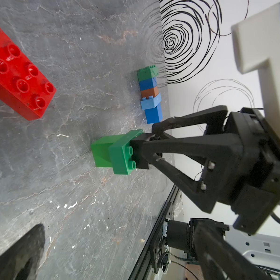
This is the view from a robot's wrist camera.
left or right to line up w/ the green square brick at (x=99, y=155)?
left
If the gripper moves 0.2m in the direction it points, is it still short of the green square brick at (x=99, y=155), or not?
no
